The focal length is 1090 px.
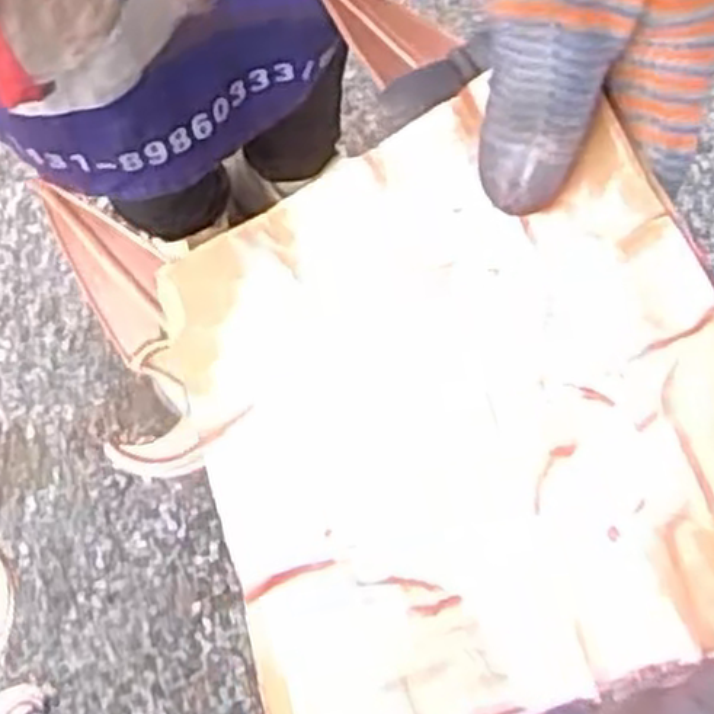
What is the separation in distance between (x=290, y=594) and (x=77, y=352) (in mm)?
769

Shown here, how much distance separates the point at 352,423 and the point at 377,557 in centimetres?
3.8

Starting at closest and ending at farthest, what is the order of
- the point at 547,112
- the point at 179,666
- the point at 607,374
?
the point at 547,112, the point at 607,374, the point at 179,666

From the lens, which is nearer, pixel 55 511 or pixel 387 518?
pixel 387 518

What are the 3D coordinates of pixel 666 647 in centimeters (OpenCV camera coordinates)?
(7.3, 6.9, 26.3)

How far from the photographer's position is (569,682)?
0.901ft

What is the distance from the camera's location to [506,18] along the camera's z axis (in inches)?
9.61

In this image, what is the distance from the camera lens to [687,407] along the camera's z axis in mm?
264

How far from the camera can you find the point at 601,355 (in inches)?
10.95

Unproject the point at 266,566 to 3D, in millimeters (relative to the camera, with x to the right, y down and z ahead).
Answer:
(-26, 60, 316)

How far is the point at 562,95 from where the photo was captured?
249 millimetres

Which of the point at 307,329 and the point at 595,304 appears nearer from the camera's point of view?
the point at 595,304

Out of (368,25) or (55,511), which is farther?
(55,511)

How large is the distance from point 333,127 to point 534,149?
2.300ft

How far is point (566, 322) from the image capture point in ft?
0.930

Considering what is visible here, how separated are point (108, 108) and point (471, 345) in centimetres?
31.8

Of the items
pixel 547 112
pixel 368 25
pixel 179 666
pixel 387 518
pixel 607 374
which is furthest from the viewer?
pixel 179 666

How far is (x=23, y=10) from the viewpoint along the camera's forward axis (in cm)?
46.5

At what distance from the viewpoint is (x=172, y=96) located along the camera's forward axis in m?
0.558

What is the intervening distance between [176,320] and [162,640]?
2.325 ft

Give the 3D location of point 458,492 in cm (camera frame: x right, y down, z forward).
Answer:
(2.8, 3.6, 29.7)

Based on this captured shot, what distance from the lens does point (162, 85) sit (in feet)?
1.803
